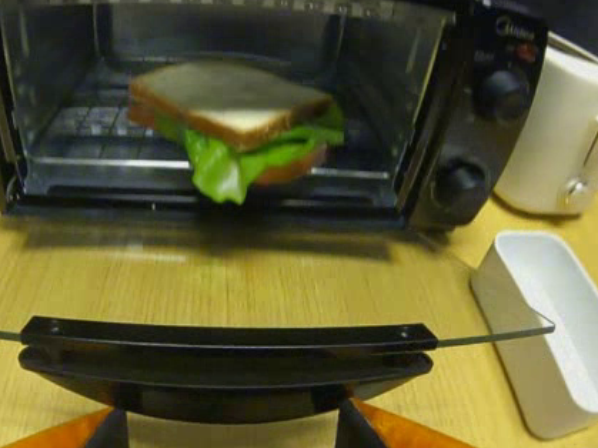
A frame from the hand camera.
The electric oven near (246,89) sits 274 millimetres from the camera.
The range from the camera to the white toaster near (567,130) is 316 millimetres.
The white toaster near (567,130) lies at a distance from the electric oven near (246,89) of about 255 millimetres.
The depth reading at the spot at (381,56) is 305 millimetres.
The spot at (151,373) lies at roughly 120 millimetres from the camera.
